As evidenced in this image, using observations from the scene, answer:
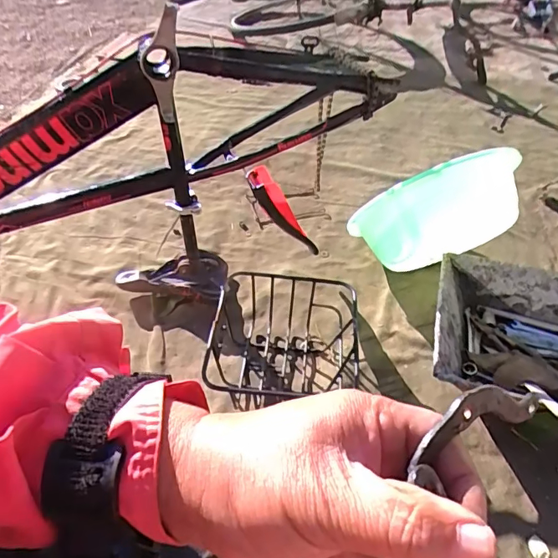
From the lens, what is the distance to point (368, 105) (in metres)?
0.751

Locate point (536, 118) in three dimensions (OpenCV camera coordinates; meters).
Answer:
(0.719, -0.448, 1.344)

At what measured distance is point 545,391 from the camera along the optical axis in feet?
2.473

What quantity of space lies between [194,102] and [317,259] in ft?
2.284

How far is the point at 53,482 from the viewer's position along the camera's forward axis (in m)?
0.207

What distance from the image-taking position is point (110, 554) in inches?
8.36

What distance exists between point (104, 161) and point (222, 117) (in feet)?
1.156

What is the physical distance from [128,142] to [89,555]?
51.07 inches

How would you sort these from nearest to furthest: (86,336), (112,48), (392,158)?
(86,336)
(392,158)
(112,48)

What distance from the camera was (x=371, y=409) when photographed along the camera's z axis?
0.693 feet

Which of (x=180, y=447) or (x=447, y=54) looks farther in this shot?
(x=447, y=54)

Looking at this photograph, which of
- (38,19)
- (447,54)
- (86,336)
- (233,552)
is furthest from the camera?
(38,19)

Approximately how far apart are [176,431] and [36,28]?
2.654 meters

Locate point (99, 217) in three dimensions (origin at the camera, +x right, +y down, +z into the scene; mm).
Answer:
(-431, -149, 1154)

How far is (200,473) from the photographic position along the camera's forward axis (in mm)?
200

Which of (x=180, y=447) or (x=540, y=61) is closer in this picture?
(x=180, y=447)

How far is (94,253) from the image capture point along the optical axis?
111.3 cm

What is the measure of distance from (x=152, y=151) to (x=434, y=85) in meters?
0.858

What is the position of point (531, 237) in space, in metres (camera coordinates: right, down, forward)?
(0.570, -0.094, 1.087)

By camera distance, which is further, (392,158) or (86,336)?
(392,158)

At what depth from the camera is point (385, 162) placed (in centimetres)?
124.5

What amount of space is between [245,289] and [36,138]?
0.475 meters

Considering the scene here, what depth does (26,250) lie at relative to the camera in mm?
1115
